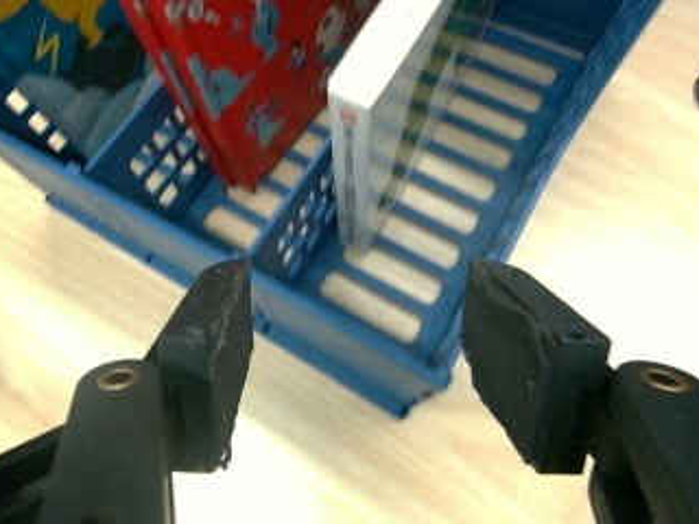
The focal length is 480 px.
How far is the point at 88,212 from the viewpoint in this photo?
253 millimetres

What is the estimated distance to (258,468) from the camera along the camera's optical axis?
9.22 inches

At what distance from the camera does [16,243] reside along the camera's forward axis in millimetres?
276

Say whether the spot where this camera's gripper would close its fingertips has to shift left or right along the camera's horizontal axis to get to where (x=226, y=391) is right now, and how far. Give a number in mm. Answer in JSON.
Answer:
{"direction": "left", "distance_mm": 21}

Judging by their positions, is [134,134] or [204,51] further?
[134,134]

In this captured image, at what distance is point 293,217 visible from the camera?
20.1 centimetres

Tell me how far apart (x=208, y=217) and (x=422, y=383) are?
0.17 meters

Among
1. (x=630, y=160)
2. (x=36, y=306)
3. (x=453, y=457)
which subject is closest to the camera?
(x=453, y=457)

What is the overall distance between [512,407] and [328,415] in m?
0.17

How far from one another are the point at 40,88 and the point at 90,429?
241 mm

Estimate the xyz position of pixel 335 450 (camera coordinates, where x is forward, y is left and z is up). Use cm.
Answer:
(23.8, 0.8, -9.5)

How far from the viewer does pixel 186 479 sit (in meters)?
0.23

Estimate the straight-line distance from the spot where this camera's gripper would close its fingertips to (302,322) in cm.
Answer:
7.8

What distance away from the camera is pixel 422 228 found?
27.8 cm

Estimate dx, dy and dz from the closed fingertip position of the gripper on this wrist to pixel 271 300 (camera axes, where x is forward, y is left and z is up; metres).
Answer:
(0.066, 0.030, -0.006)

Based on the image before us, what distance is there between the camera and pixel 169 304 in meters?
0.26

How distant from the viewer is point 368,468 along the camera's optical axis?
0.23 meters

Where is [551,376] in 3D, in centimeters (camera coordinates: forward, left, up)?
(7.2, -3.0, -1.7)

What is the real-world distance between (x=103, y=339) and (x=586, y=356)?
25.5 cm

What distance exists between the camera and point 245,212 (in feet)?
0.92

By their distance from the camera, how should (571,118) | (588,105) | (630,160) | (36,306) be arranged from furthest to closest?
(630,160), (36,306), (571,118), (588,105)

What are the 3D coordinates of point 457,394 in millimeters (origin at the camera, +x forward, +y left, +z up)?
(247, -55, -68)

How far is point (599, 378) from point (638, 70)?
1.049 ft

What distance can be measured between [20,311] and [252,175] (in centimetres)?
15.7

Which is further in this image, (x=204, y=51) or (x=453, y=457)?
(x=453, y=457)

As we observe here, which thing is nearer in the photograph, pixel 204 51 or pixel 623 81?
pixel 204 51

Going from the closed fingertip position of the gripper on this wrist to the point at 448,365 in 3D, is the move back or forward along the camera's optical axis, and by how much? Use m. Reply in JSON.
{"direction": "forward", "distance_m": 0.049}
